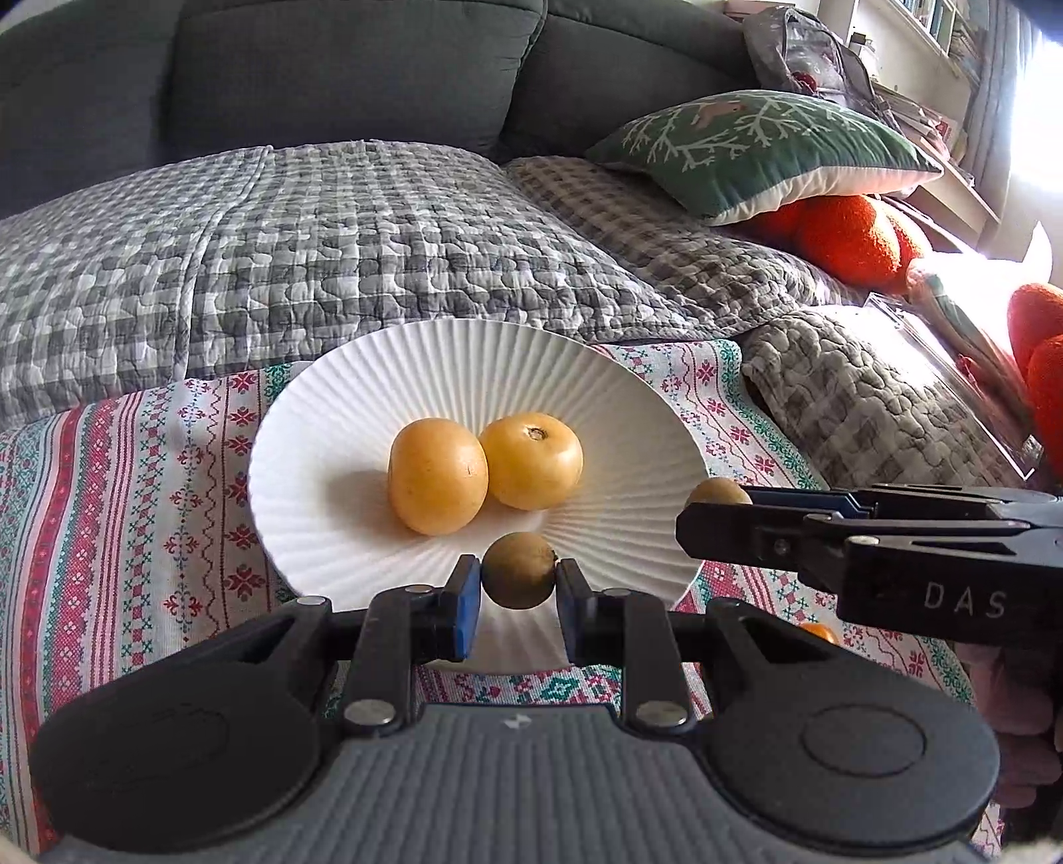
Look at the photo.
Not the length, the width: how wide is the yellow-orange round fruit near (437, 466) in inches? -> Maybe 1.6 inches.
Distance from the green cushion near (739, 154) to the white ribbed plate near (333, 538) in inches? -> Roughly 19.8 inches.
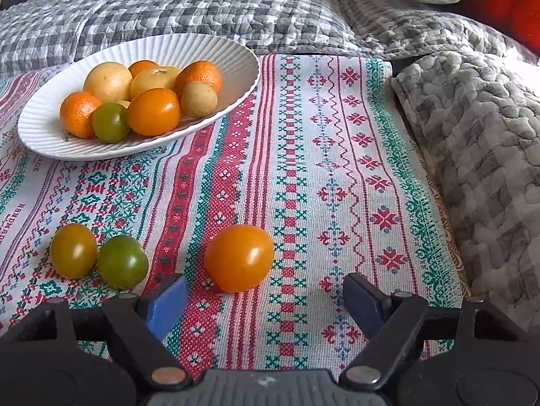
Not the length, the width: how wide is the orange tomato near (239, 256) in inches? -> Maybe 1.3 inches.
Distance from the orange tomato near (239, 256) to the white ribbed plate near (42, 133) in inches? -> Roughly 7.5 inches.
